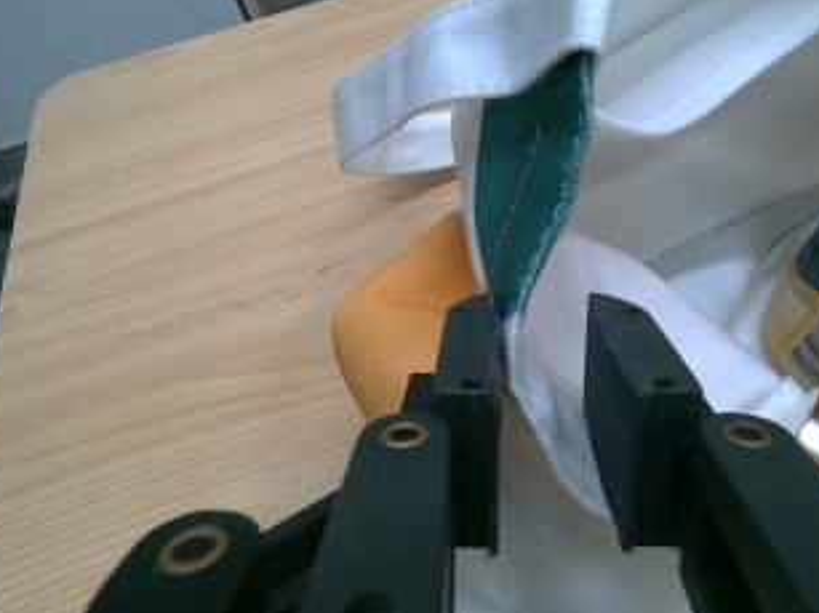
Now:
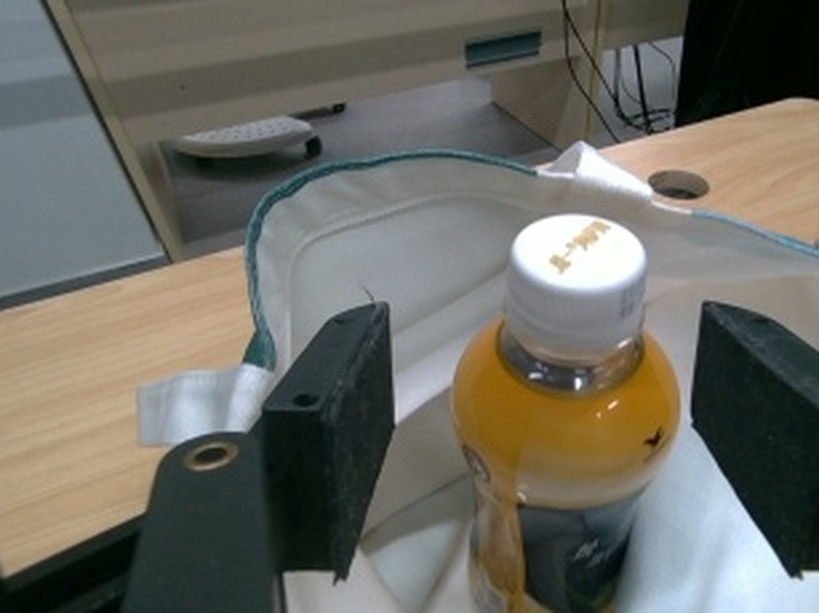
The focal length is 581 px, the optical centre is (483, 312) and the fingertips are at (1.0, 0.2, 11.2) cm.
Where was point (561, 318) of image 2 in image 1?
out of view
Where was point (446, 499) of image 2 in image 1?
[729, 240]
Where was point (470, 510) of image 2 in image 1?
[765, 248]
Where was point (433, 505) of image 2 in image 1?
[712, 246]
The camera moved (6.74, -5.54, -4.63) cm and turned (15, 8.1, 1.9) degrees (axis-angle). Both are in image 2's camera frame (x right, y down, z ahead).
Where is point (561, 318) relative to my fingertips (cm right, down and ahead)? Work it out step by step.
Match in image 1: out of view, so can't triangulate
Depth ≈ 12.0 cm
Right of the camera = (x − centre x) × depth / focal length = (561 − 483) × 12.0 / 581 = 1.6 cm
Down from the camera = (y − centre y) × depth / focal length = (318 − 312) × 12.0 / 581 = 0.1 cm
Offset = (right, down, depth) − fingertips = (1.6, 0.1, 12.0) − (1.0, 0.2, 11.2) = (0.6, -0.1, 0.8) cm
Would the fingertips close on that exact spot? maybe
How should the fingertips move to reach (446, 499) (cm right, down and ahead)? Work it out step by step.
Match in image 1: (729, 240)
Lens distortion: small
Without the rotation = (729, 240) rotated by (-15, -8.1, -1.9) degrees = (637, 387)
Parallax in x = 637 − 446 = 191 px
Pixels from centre = 637 − 483 = 154 px
Depth = (focal length × move right − pixels from centre × move ahead) / parallax = (581 × 6.74 − 154 × (-4.63)) / 191 = (3915.94 − (-713.02)) / 191 = 4628.96 / 191 = 24.2 cm
Right of the camera = (x − centre x) × depth / focal length = (446 − 483) × 24.2 / 581 = -1.5 cm
Down from the camera = (y − centre y) × depth / focal length = (499 − 312) × 24.2 / 581 = 7.8 cm
Offset = (right, down, depth) − fingertips = (-1.5, 7.8, 24.2) − (1.0, 0.2, 11.2) = (-2.5, 7.6, 13.0) cm
Would the fingertips close on that exact spot? no
